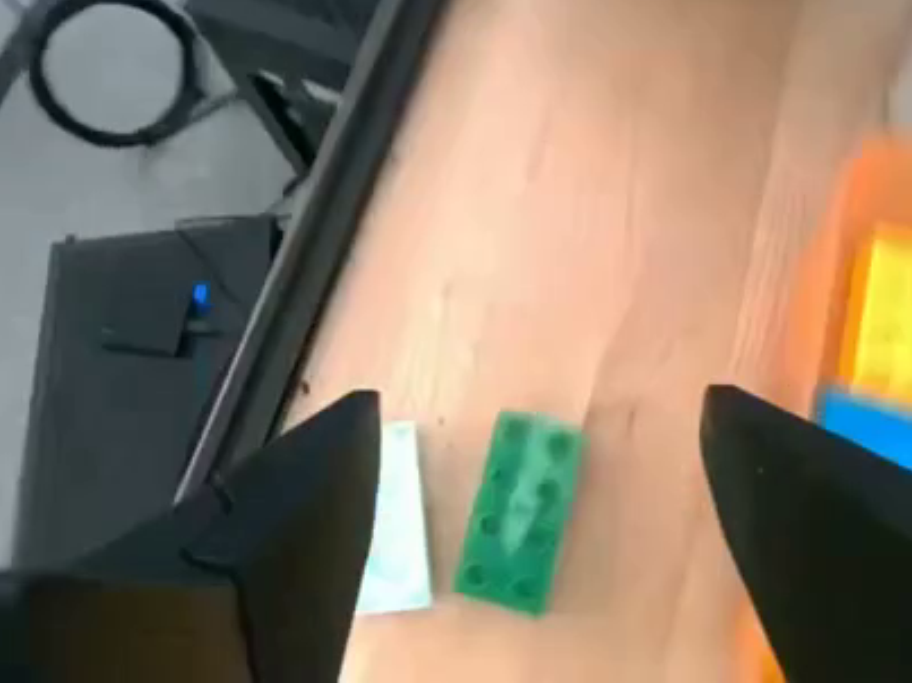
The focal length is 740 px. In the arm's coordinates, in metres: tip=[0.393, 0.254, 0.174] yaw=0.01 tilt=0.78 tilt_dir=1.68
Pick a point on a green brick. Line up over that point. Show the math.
Green brick: at (519, 514)
Spot straight below the gripper: (549, 522)
Error right in the picture ≈ -0.010 m
Error up in the picture ≈ 0.003 m
Picture right, in the arm's axes = (cos(yaw), sin(yaw)) = (cos(0.01), sin(0.01)) = (1.000, 0.010)
Picture up, in the arm's axes = (-sin(yaw), cos(yaw)) = (-0.010, 1.000)
Move = error right × picture right + error up × picture up = -0.010 × (1.000, 0.010) + 0.003 × (-0.010, 1.000) = (-0.010, 0.003) m
Target = tip + move = (0.393, 0.254) + (-0.010, 0.003) = (0.383, 0.257) m
Length of the move = √((-0.010)² + 0.003²) = 0.010 m
Lined up before moving (within 0.02 m)? 0.010 < 0.02, so yes
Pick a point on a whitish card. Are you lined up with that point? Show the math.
Whitish card: at (397, 525)
Spot straight below the gripper: (549, 522)
Error right in the picture ≈ -0.053 m
Error up in the picture ≈ 0.002 m
Picture right, in the arm's axes = (cos(yaw), sin(yaw)) = (cos(0.01), sin(0.01)) = (1.000, 0.010)
Picture up, in the arm's axes = (-sin(yaw), cos(yaw)) = (-0.010, 1.000)
Move = error right × picture right + error up × picture up = -0.053 × (1.000, 0.010) + 0.002 × (-0.010, 1.000) = (-0.053, 0.001) m
Target = tip + move = (0.393, 0.254) + (-0.053, 0.001) = (0.340, 0.255) m
Length of the move = √((-0.053)² + 0.001²) = 0.053 m
Lined up (within 0.02 m)? 0.053 ≥ 0.02, so no
